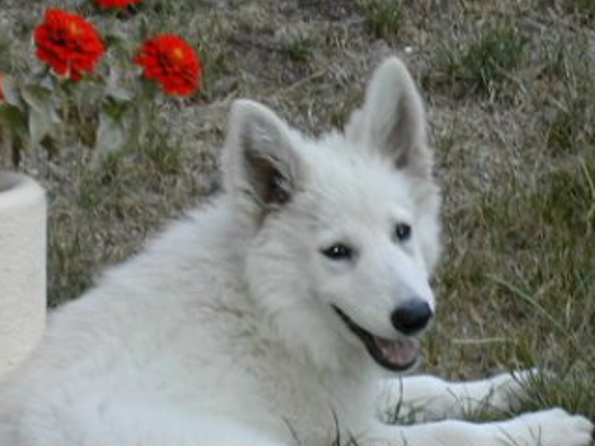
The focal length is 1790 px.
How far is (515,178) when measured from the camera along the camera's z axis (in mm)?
5775

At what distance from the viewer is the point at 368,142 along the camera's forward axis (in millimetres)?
4526

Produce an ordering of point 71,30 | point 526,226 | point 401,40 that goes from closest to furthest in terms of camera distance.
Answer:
point 71,30, point 526,226, point 401,40

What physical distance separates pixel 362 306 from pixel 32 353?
78cm

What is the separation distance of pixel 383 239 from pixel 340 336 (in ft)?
0.85

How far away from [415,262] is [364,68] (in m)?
2.28

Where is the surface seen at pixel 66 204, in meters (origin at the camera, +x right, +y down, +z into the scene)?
(-0.74, -0.06, 5.79)

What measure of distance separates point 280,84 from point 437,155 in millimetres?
744

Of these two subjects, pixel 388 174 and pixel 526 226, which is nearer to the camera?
pixel 388 174

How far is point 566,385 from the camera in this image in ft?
15.1

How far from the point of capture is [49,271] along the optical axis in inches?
209

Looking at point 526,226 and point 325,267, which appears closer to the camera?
point 325,267

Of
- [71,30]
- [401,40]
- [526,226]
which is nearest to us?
[71,30]

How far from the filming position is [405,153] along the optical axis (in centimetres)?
457

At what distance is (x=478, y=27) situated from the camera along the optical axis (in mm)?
6595

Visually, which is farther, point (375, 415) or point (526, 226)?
point (526, 226)

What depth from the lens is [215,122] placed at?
20.5ft

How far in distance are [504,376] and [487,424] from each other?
0.35 metres

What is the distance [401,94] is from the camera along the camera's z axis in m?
4.49

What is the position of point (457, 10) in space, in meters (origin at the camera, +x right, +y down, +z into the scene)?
(0.61, -0.80, 6.77)

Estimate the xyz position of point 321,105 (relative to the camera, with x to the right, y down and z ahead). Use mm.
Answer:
(86, -415, 6342)

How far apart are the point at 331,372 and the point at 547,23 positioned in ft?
8.73

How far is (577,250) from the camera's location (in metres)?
5.33
